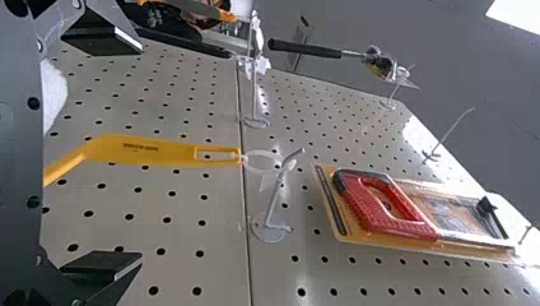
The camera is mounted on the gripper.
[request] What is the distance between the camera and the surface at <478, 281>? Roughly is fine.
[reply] Around 0.29 m.
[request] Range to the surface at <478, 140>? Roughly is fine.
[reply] Around 1.52 m.
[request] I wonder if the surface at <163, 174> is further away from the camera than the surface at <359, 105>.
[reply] No.
